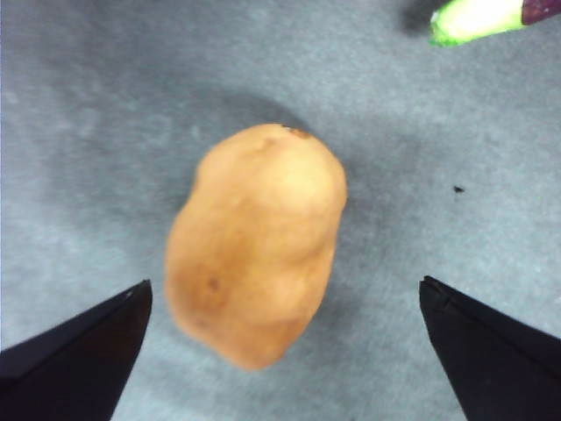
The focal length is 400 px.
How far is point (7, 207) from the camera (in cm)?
22.9
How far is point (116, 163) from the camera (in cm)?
20.3
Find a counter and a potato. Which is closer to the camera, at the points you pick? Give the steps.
Counter: at (80, 105), depth ≈ 20.1 cm
Potato: at (258, 243), depth ≈ 13.2 cm
Compare the depths: 13.2 < 20.1
Answer: potato
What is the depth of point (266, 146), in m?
0.13
